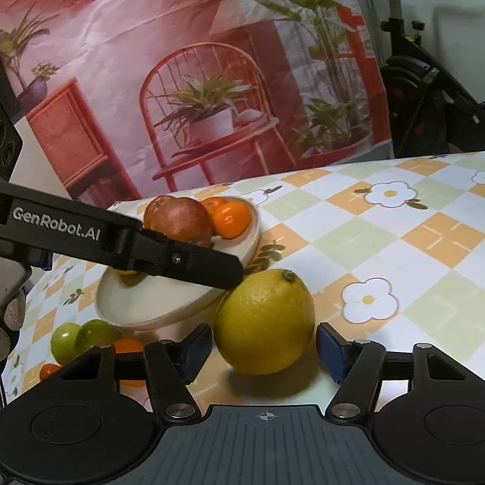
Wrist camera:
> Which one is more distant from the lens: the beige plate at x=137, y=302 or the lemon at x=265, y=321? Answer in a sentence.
Given the beige plate at x=137, y=302 and the lemon at x=265, y=321, the farther one from the lens is the beige plate.
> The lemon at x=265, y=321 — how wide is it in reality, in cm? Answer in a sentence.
The real-world width of the lemon at x=265, y=321 is close to 5.5 cm.
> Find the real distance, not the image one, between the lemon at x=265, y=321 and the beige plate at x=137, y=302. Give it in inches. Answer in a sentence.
Between the lemon at x=265, y=321 and the beige plate at x=137, y=302, the distance is 7.7 in.
